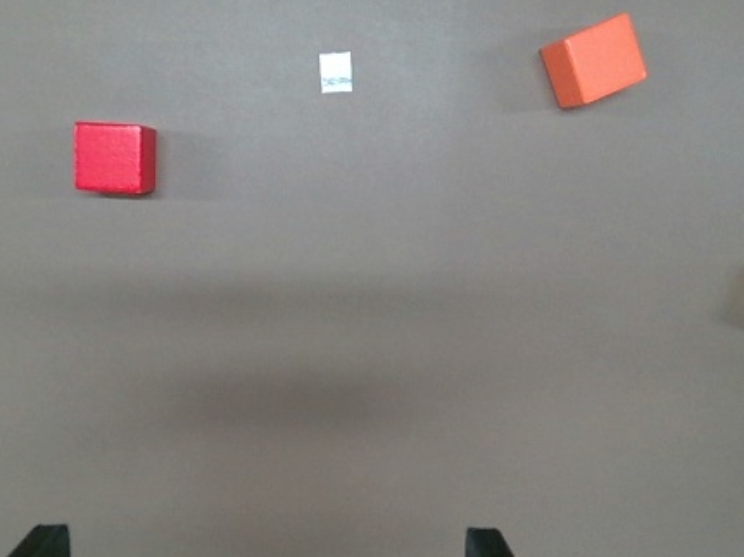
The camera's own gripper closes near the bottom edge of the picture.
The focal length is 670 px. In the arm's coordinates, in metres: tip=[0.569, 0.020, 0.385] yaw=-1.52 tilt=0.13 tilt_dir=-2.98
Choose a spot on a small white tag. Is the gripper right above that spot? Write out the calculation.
Small white tag: at (335, 71)
Where the gripper would land: (292, 260)
Offset right in the image ≈ 0.037 m
Offset up in the image ≈ 0.148 m
Image right, in the arm's axes = (cos(yaw), sin(yaw)) = (cos(-1.52), sin(-1.52)) = (0.051, -0.999)
Image up, in the arm's axes = (-sin(yaw), cos(yaw)) = (0.999, 0.051)
Move = offset right · image right + offset up · image up = 0.037 · (0.051, -0.999) + 0.148 · (0.999, 0.051) = (0.150, -0.029) m
Target = tip + move = (0.569, 0.020) + (0.150, -0.029) = (0.719, -0.009) m
Distance to move = √(0.150² + (-0.029)²) = 0.153 m
Lined up (within 0.02 m)? 0.153 ≥ 0.02, so no
